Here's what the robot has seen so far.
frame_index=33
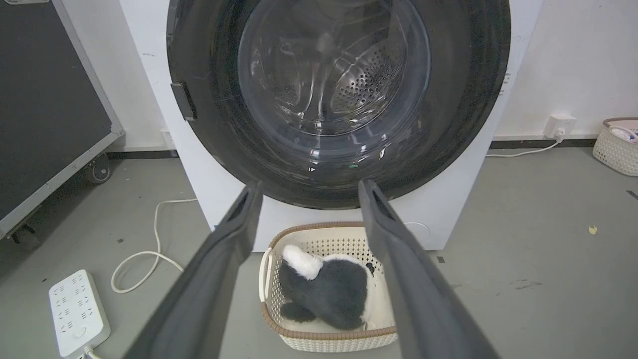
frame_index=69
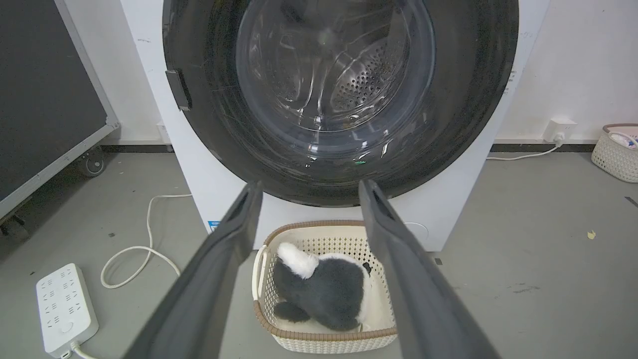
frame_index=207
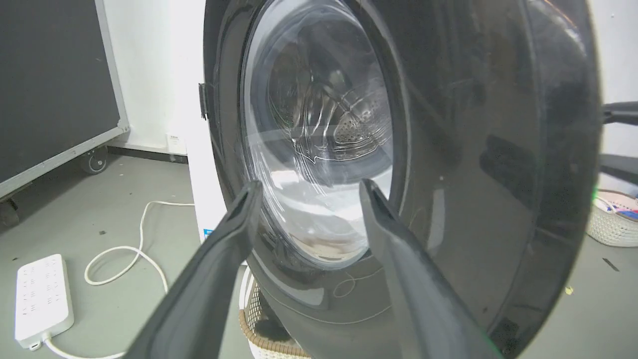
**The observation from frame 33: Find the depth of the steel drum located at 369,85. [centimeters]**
43.1 cm

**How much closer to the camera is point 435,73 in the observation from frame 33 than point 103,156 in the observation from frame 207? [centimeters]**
67.4 cm

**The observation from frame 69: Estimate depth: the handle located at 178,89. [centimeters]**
35.5 cm

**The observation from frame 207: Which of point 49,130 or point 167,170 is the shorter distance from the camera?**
point 49,130

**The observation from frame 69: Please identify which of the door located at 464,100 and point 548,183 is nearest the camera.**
the door located at 464,100

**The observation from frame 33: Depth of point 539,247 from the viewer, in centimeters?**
66.4 cm

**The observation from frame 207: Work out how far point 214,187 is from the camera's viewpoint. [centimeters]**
53.9 cm

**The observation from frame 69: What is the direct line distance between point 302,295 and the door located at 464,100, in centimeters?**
45.4 cm

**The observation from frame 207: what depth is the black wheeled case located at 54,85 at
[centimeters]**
74.9 cm

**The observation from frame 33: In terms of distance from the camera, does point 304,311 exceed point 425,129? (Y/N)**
Y

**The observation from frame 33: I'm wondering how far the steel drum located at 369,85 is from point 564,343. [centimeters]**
67.7 cm

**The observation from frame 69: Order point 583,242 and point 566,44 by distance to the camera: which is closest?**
point 583,242

